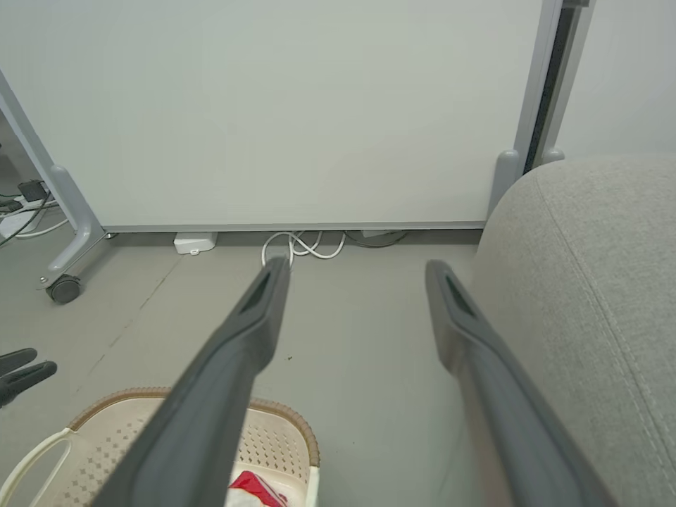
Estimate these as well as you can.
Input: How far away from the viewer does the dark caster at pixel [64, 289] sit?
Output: Approximately 767 millimeters.
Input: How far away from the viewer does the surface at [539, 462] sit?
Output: Approximately 52 millimeters.
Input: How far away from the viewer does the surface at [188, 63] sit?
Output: Approximately 596 millimeters.
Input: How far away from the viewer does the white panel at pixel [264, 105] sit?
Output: Approximately 626 millimeters.
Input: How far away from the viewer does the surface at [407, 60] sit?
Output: Approximately 547 millimeters.
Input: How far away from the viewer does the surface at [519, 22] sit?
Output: Approximately 489 millimeters.
